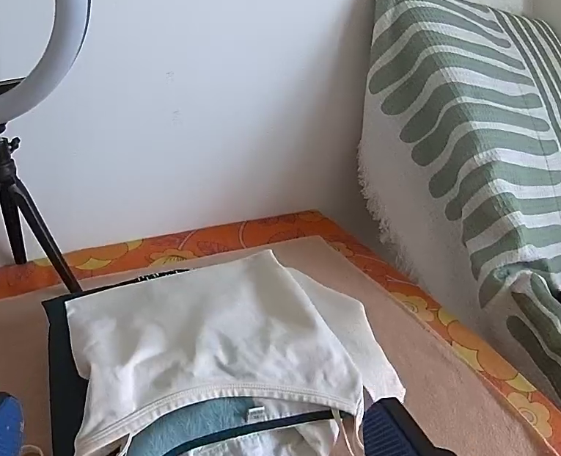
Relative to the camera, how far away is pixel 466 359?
47.5 cm

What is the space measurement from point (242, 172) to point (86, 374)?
42.7 centimetres

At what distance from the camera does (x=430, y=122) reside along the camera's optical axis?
2.053 ft

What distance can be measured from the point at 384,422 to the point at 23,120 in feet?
1.762

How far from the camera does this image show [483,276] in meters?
0.570

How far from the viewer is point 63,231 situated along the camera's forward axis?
570 mm

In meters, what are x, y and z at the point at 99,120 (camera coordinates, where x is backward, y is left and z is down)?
(-0.534, 0.225, -0.142)

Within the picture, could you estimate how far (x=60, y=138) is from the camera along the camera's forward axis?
51.5 cm

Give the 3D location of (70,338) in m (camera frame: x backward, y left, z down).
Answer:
(-0.362, 0.184, 0.097)

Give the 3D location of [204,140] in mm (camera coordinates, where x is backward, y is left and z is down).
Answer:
(-626, 103, -124)

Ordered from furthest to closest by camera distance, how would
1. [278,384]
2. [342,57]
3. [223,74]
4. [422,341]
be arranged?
[342,57] → [223,74] → [422,341] → [278,384]

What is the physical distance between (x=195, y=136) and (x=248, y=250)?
6.85 inches

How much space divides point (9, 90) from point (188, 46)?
254mm

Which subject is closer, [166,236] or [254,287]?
[254,287]

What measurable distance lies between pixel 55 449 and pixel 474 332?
0.530 meters

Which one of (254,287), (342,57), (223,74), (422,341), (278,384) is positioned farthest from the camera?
(342,57)

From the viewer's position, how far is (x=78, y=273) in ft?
1.768

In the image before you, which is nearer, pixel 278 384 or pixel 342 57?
pixel 278 384

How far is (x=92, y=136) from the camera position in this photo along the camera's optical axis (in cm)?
53.7

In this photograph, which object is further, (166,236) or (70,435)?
(166,236)

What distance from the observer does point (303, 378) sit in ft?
1.177

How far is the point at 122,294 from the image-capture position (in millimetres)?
399

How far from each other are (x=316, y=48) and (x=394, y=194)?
0.247m
